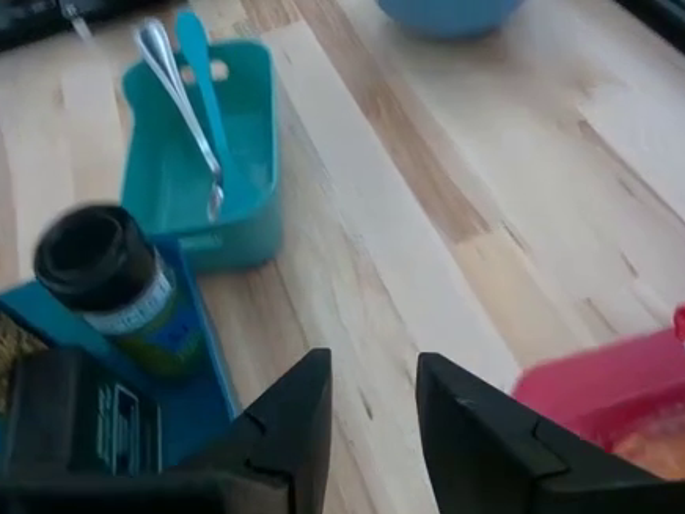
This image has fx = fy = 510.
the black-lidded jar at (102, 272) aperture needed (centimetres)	4.0
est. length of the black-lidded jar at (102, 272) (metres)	0.100
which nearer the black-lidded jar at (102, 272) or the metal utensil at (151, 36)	black-lidded jar
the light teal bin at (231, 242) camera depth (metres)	0.287
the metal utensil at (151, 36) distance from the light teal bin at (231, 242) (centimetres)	17.1
